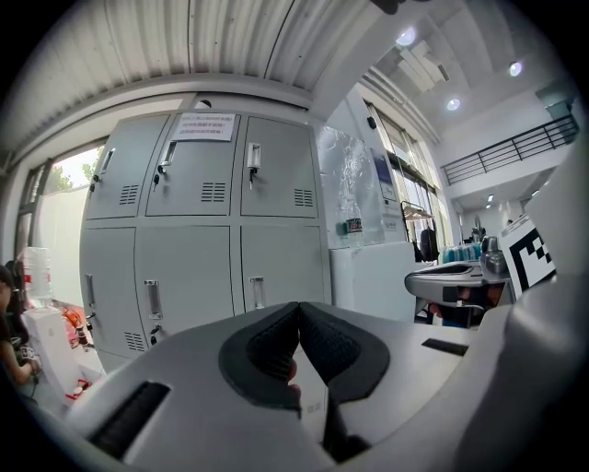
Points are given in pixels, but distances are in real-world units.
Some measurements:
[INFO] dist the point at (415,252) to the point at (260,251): 71.7 in
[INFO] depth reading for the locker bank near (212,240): 13.6 in
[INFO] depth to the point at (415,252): 53.6 in
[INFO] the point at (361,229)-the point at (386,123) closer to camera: The point at (361,229)
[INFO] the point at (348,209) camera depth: 23.3 in
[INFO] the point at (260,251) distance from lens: 15.4 in
